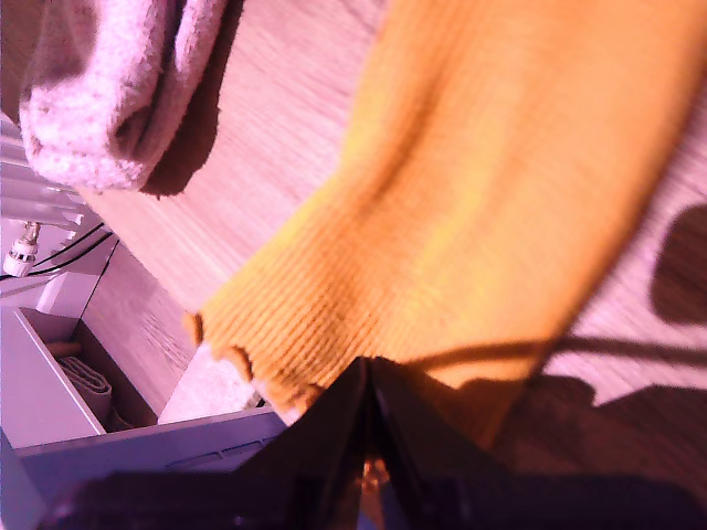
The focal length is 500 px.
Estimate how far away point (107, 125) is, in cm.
14.6
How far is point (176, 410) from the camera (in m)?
1.241
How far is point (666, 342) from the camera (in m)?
0.103
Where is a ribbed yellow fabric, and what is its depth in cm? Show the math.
Pixel: (514, 129)
Endpoints: (351, 119), (599, 274)
Apparent size = √((599 - 351)² + (274 - 119)²) = 292 px
Physical size ≈ 7.5 cm
Depth = focal length × physical size / apparent size = 500 × 7.5 / 292 = 12.8 cm
